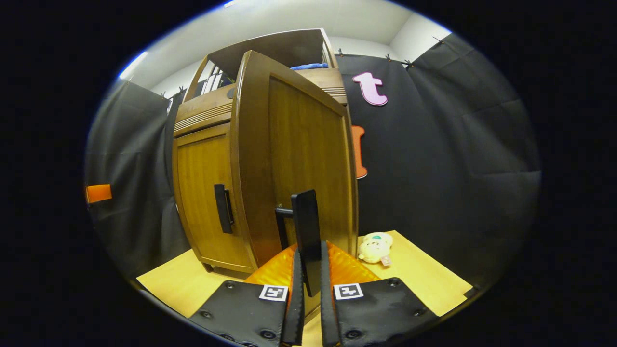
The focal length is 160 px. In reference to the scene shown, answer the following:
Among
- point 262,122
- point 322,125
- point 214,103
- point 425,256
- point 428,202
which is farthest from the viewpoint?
point 428,202

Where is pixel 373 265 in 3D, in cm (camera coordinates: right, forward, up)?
(26.1, 49.1, -40.6)

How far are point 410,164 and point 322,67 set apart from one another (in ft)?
2.442

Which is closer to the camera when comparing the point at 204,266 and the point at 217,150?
the point at 217,150

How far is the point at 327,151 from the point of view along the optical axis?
0.863 ft

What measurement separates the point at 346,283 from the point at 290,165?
0.146 meters

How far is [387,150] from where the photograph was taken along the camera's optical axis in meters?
0.777

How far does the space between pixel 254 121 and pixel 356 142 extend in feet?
2.383

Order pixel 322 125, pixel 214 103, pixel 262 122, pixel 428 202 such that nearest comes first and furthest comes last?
pixel 262 122
pixel 322 125
pixel 214 103
pixel 428 202

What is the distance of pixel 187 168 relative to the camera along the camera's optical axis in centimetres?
35.3

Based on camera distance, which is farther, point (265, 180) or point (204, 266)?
point (204, 266)

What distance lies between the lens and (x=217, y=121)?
1.126 feet

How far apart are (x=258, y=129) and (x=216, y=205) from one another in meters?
0.294

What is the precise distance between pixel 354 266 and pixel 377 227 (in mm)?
855

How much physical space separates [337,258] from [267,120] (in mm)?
163

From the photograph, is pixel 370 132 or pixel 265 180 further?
pixel 370 132

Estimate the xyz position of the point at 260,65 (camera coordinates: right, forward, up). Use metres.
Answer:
(-0.059, 0.129, 0.151)

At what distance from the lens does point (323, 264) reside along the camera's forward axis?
99mm

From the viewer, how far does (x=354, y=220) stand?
14.13 inches

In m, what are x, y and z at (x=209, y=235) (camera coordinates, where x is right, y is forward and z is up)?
(-0.307, 0.370, -0.203)

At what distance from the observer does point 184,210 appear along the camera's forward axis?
1.179 ft

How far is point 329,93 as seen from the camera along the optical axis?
332 mm

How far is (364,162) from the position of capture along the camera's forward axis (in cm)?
79.4
